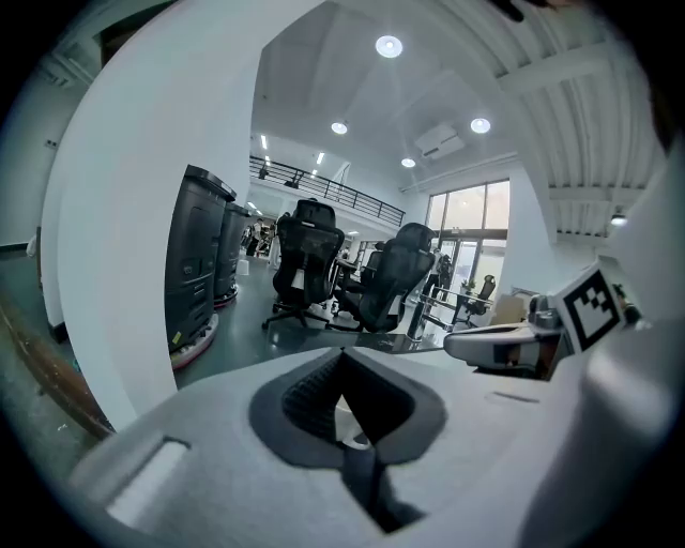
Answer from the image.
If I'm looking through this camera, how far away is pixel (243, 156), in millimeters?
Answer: 2269 millimeters
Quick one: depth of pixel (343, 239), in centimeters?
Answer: 114.4 centimeters
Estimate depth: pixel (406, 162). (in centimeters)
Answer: 506.4 centimeters
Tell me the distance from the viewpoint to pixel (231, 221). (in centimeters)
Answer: 126.8 centimeters
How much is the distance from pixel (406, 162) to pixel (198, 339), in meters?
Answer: 6.992 meters
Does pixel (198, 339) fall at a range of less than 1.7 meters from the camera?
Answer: yes
